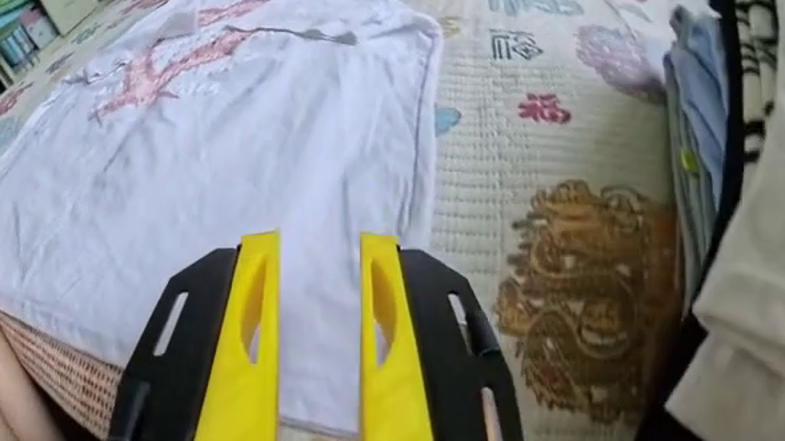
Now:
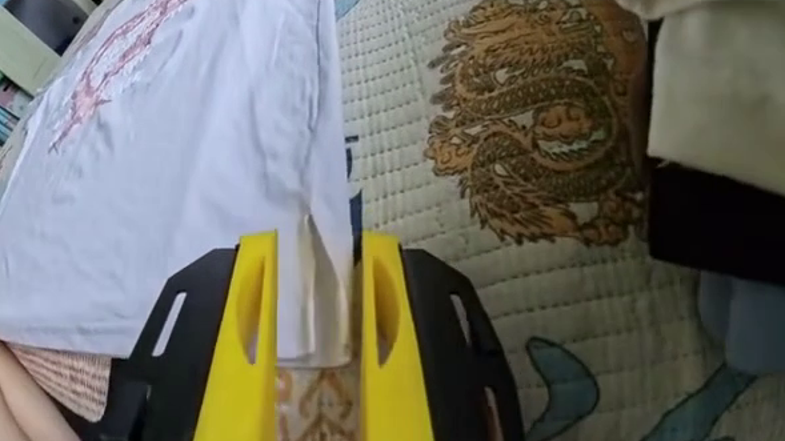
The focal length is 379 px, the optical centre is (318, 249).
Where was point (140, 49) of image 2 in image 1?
[219, 56]
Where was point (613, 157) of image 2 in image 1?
[627, 356]
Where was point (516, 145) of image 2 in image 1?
[566, 328]
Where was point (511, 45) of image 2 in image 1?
[581, 235]
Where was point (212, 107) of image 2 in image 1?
[305, 175]
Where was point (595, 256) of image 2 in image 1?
[595, 429]
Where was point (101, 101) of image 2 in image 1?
[166, 93]
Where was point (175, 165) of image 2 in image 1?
[257, 222]
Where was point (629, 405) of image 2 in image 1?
out of view
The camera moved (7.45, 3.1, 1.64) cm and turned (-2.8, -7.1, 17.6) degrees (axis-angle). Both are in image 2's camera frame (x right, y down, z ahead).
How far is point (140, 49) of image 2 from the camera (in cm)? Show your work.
In image 1: (219, 56)
Lens distortion: too large to triangulate
Depth by eye ≈ 35.3 cm
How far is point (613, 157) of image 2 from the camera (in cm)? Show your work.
In image 1: (627, 356)
Lens distortion: too large to triangulate
Depth by eye ≈ 11.9 cm
